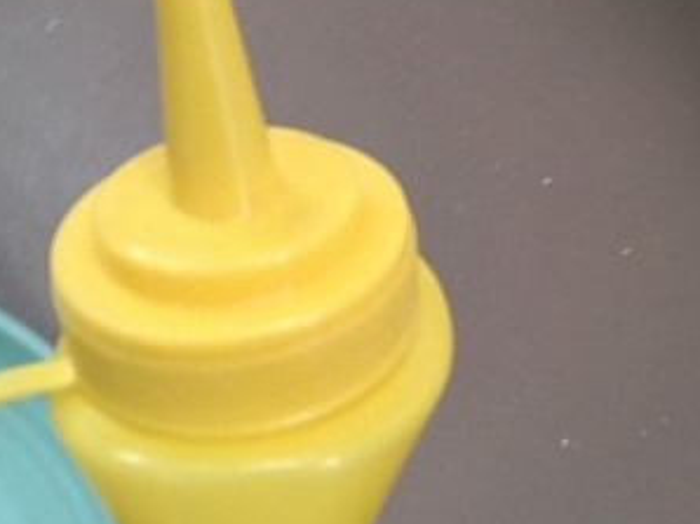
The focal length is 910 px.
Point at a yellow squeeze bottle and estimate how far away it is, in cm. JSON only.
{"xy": [257, 330], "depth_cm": 8.6}
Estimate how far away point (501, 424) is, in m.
0.284
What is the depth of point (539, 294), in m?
0.303
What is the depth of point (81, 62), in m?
0.295
